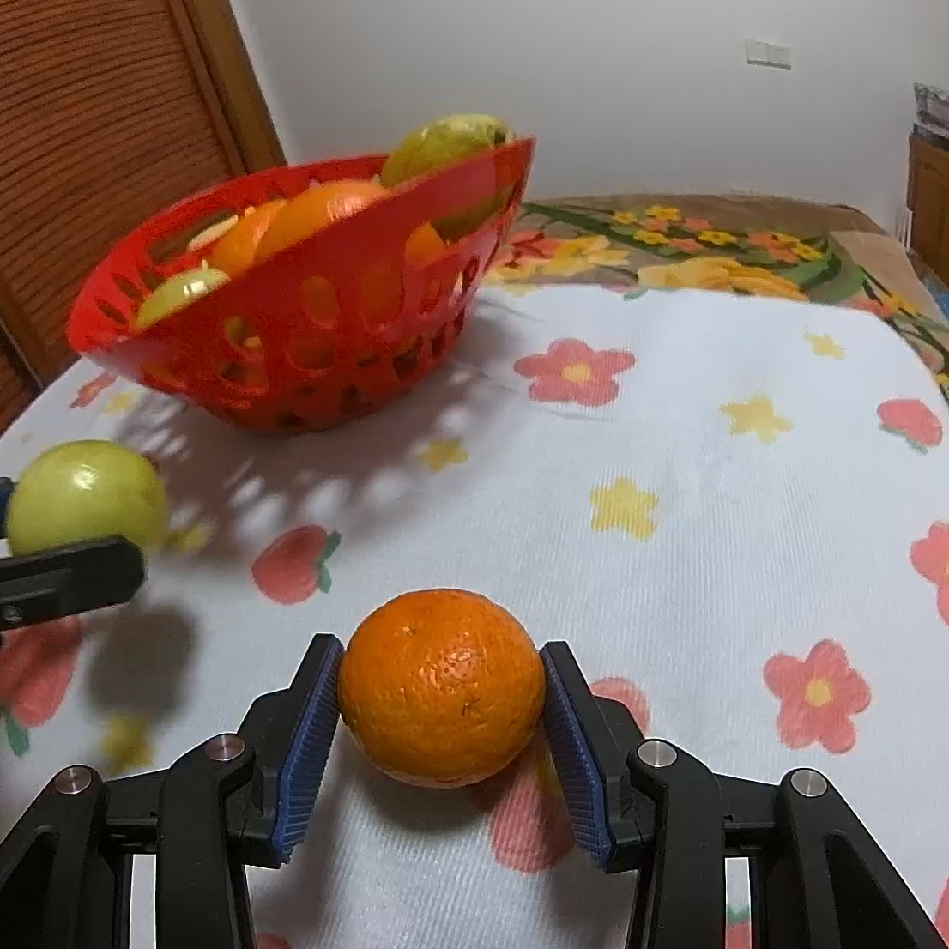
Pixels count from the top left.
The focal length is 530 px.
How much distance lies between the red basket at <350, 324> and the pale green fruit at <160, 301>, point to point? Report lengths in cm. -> A string stretched from the red basket at <350, 324> to the pale green fruit at <160, 301> would measure 9.3 cm.
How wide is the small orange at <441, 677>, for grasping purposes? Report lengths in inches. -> The physical width of the small orange at <441, 677> comes out to 1.7 in.
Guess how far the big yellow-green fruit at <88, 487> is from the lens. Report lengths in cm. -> From where the picture was taken, the big yellow-green fruit at <88, 487> is about 11.7 cm away.
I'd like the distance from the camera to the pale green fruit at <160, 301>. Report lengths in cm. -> From the lens, the pale green fruit at <160, 301> is about 18.5 cm away.
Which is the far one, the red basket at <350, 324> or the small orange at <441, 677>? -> Checking the red basket at <350, 324> against the small orange at <441, 677>, the farther from the camera turns out to be the red basket.
